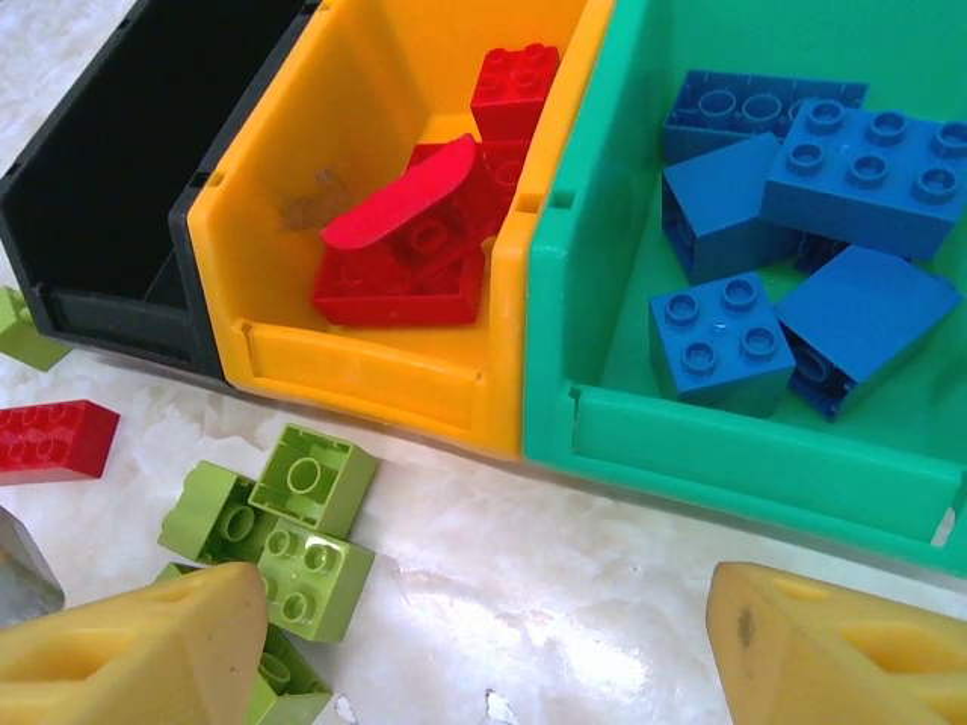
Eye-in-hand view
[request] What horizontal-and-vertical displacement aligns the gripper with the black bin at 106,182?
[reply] left: 18cm, up: 3cm
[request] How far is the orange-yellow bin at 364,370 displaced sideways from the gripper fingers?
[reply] left: 4cm
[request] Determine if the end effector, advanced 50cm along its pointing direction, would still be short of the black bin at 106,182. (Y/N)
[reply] N
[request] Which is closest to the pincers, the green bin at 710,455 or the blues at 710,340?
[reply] the green bin
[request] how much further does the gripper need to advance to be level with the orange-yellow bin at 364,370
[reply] about 11cm
